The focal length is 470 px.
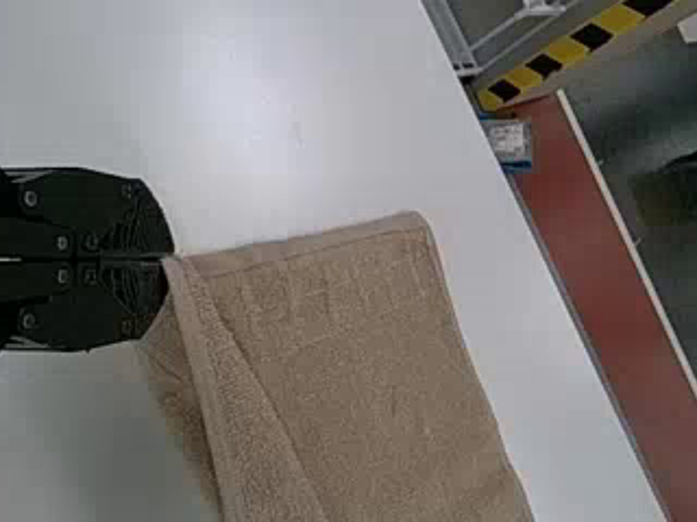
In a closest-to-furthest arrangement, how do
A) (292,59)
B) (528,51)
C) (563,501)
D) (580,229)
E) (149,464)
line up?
(149,464), (292,59), (563,501), (528,51), (580,229)

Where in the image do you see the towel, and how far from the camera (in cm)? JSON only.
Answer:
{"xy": [360, 359], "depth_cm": 31.6}

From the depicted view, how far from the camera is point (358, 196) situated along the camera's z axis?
36.4cm

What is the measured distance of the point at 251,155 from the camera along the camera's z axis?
0.314 meters

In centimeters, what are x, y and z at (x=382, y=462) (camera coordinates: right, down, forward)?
(2.1, 12.9, 30.3)

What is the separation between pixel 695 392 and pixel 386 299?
125.14 inches

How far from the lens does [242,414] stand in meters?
0.240

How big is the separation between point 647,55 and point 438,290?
15.913 ft

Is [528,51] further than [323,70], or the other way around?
[528,51]

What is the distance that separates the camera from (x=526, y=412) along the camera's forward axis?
0.419 metres

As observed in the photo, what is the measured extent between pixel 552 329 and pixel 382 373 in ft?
0.787

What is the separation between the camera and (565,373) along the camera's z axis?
47.3cm

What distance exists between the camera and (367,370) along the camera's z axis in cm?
31.6

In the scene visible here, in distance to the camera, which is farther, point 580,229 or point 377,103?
point 580,229

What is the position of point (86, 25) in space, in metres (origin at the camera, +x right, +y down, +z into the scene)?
(-0.154, -0.139, 0.268)

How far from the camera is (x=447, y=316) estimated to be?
1.248 ft

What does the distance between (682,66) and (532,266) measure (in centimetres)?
563.0

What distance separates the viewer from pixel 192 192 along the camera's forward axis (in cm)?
28.1
